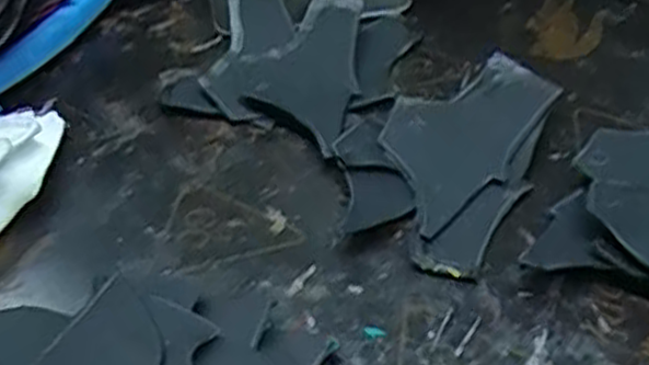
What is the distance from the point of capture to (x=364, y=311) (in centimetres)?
43.7

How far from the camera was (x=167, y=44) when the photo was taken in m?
0.611

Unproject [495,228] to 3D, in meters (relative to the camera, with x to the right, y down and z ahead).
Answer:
(0.096, 0.026, 0.468)

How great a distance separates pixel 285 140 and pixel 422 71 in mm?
116

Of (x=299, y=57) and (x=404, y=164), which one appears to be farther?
(x=299, y=57)

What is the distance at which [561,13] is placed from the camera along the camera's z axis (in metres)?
0.615

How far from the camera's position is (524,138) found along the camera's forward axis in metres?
0.503

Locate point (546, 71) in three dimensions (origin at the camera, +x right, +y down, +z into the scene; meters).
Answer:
(0.151, -0.075, 0.565)

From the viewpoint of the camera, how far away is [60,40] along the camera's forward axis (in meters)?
0.609

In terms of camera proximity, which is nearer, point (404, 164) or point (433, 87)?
point (404, 164)

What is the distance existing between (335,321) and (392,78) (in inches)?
8.08

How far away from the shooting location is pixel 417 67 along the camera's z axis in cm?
58.3

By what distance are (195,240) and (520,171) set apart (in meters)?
0.196

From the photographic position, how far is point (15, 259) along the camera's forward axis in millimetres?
485

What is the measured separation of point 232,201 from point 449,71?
18.3 cm

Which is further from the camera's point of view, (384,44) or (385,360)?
(384,44)

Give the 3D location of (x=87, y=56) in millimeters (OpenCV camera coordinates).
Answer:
(-176, -94, 615)

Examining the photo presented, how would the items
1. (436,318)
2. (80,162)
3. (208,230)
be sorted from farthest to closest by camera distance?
1. (80,162)
2. (208,230)
3. (436,318)

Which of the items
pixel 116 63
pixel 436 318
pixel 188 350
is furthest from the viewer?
pixel 116 63

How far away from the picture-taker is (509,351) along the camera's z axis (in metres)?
0.414

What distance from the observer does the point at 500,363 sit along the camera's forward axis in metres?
0.410

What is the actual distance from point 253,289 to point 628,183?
21.9cm

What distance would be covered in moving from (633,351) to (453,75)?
236mm
